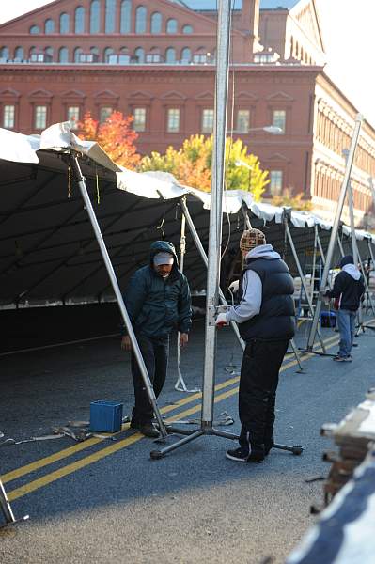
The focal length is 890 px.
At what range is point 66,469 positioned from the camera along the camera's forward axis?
7332 mm

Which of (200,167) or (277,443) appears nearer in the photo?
(277,443)

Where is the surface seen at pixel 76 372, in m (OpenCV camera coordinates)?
(-1.64, 1.34, 13.11)

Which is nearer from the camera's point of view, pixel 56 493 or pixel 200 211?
pixel 56 493

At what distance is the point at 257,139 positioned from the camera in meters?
77.0

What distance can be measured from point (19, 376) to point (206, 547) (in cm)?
733

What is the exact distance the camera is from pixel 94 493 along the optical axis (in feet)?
21.8

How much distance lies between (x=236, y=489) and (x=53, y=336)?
447 inches

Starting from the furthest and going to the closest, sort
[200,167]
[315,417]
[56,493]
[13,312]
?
[200,167]
[13,312]
[315,417]
[56,493]

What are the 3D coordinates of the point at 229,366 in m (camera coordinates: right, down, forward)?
(0.70, 1.40, 14.78)

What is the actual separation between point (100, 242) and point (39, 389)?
3.12 metres

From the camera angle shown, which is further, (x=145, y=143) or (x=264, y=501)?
(x=145, y=143)

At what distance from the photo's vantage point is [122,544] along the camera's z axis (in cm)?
557

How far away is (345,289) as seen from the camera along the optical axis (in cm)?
1631

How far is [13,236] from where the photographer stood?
14984mm

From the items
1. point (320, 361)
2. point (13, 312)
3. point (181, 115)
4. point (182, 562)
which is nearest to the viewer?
point (182, 562)

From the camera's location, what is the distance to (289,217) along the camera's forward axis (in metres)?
18.5

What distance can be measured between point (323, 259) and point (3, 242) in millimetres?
10077

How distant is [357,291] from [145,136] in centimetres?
6515

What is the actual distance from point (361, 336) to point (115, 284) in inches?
554

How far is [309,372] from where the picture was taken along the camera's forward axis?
1436 centimetres

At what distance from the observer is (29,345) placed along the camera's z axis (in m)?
16.3

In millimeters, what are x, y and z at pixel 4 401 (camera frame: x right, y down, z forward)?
(-2143, 1401, 10391)
